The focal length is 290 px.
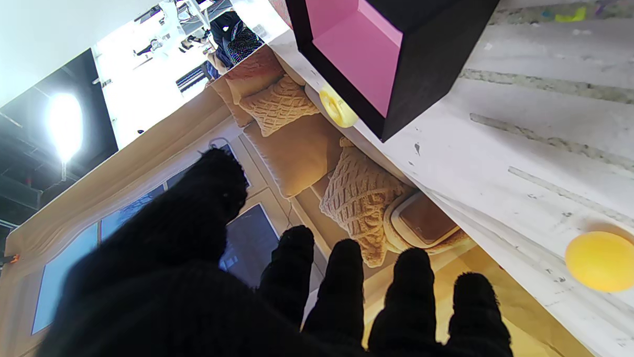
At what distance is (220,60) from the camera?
12.857 feet

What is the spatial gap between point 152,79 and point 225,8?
1.735m

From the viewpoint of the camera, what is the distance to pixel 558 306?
1.059 ft

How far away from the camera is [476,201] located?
0.338 m

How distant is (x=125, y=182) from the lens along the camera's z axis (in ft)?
3.014

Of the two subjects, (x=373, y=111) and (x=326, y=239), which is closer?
(x=373, y=111)

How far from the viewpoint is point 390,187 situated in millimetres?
607

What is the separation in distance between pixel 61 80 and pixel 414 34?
5.233m

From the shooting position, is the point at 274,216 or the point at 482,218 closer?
the point at 482,218

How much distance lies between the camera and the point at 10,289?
0.814 meters

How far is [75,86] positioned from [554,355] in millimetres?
5245

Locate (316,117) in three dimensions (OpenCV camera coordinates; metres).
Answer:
(-0.002, -0.170, 0.806)

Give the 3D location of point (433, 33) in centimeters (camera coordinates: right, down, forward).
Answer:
(5.4, -6.7, 13.4)

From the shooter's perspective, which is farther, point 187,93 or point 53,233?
point 187,93

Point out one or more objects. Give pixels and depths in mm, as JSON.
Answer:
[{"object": "box", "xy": [381, 55], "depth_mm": 267}]

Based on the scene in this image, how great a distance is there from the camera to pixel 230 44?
11.886 feet

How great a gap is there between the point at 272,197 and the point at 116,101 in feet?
14.257

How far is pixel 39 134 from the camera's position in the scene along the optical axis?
3.427m
